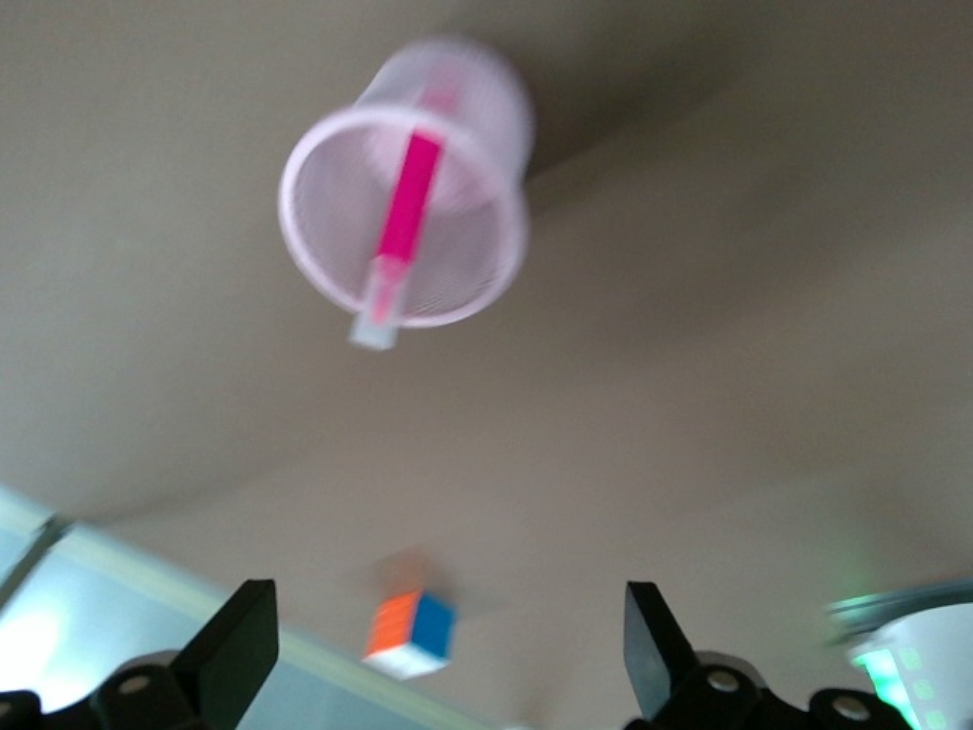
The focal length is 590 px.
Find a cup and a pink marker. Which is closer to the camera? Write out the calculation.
Cup: pixel (470, 139), depth ≈ 20.0 cm
Pink marker: pixel (406, 215), depth ≈ 24.7 cm
Compare the depths: 20.0 < 24.7
Closer: cup
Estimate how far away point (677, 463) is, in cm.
44.3
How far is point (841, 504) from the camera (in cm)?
45.8
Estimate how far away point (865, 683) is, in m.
0.695
